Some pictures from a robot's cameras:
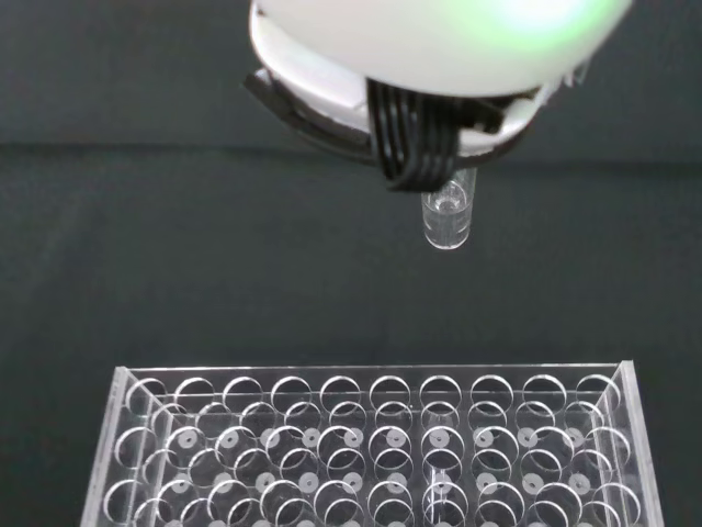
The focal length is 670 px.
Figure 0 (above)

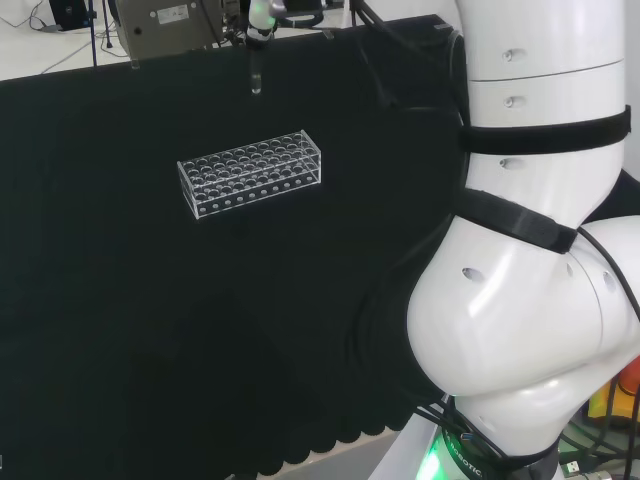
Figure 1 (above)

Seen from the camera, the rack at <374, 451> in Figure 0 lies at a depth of 36.3 cm.
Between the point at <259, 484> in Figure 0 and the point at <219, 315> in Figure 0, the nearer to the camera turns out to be the point at <259, 484> in Figure 0.
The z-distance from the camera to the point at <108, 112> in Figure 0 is 53.4 cm.
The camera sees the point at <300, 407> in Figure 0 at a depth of 36.3 cm.
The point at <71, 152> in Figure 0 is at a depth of 51.5 cm.
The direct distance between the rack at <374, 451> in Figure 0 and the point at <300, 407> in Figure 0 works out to 4.6 cm.
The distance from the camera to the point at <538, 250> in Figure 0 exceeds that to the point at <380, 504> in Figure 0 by 8.1 cm.
